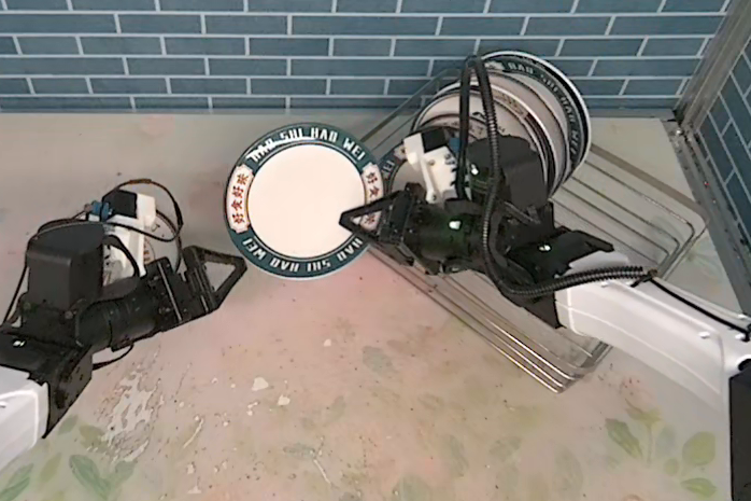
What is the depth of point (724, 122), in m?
1.198
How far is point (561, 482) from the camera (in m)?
0.880
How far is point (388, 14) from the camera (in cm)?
113.1
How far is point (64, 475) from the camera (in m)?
0.880
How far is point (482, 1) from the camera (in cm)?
111.7
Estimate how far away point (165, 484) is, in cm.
87.8
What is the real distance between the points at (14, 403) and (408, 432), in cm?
49.7
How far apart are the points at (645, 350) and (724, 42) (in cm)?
75.5
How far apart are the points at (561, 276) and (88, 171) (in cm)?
74.1
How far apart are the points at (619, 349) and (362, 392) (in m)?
0.396
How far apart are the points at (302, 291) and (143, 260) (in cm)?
31.1
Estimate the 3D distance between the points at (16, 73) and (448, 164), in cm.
71.4
